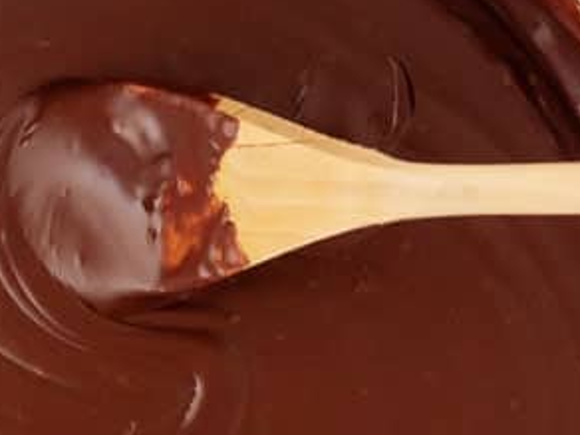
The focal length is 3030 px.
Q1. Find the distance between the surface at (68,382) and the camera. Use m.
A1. 0.572m

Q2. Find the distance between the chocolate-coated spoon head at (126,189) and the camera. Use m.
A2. 0.551m

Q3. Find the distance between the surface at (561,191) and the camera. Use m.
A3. 0.514m

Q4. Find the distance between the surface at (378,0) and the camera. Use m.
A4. 0.578m

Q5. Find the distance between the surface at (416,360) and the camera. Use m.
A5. 0.570m

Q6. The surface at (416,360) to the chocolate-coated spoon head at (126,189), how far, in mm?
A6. 66mm

